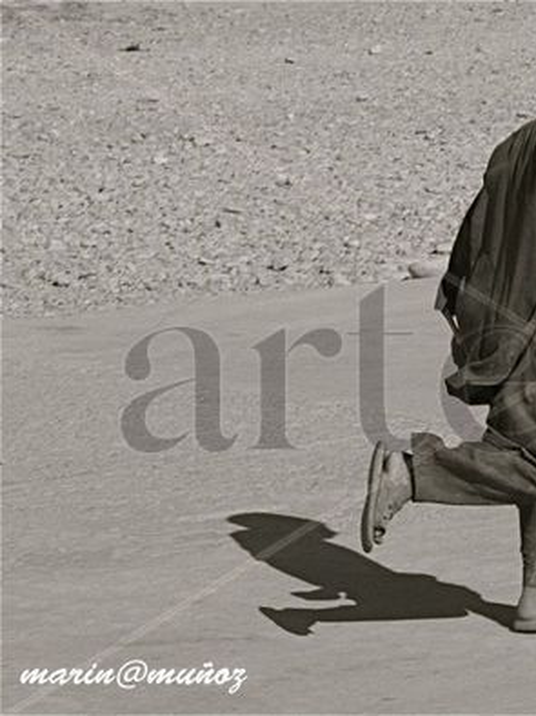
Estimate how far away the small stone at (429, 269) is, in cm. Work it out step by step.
Edges: (407, 270), (446, 267)
Real size: about 17.2 cm
Size in the image = sqrt((446 - 407)^2 + (270 - 267)^2) = 39 px
Focal length: about 4420 px
Distance = focal length * real size / size in the image = 4420 * 17.2 / 39 = 1949.3 cm
